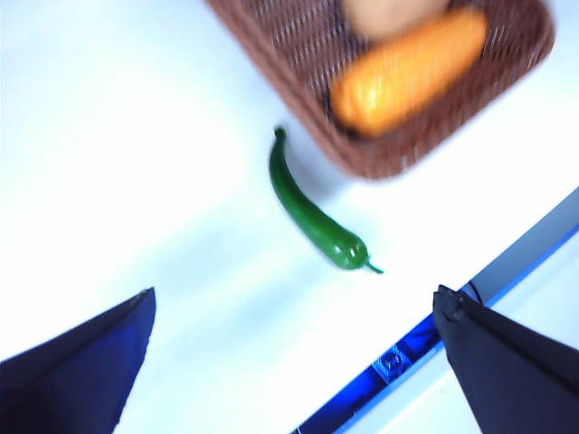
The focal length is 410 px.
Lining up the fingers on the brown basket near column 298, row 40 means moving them 0 in right and 4 in up.
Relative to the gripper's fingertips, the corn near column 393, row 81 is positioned 3 in right, 2 in up and 7 in forward.
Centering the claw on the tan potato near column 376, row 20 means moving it 2 in right and 4 in up.
